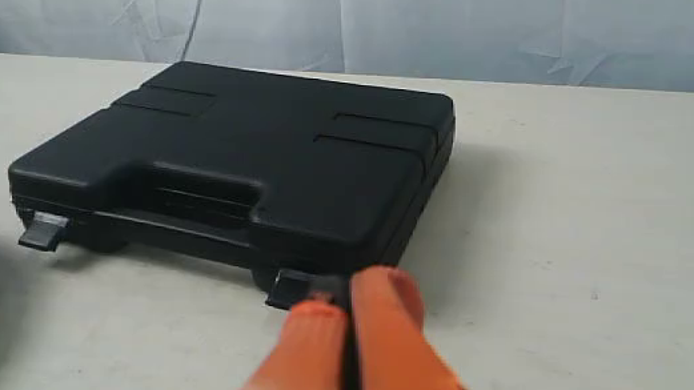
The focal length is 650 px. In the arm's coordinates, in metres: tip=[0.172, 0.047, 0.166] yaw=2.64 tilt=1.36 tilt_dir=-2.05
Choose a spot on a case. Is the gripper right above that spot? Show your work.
Case: at (243, 161)
Going straight down, the gripper lands: below the image
Error right in the image ≈ -0.082 m
Error up in the image ≈ 0.291 m
Image right, in the arm's axes = (cos(yaw), sin(yaw)) = (cos(2.64), sin(2.64)) = (-0.877, 0.481)
Image up, in the arm's axes = (-sin(yaw), cos(yaw)) = (-0.481, -0.877)
Move = error right × image right + error up × image up = -0.082 × (-0.877, 0.481) + 0.291 × (-0.481, -0.877) = (-0.068, -0.295) m
Target = tip + move = (0.172, 0.047) + (-0.068, -0.295) = (0.104, -0.248) m
Length of the move = √((-0.068)² + (-0.295)²) = 0.303 m
Lined up (within 0.02 m)? 0.303 ≥ 0.02, so no
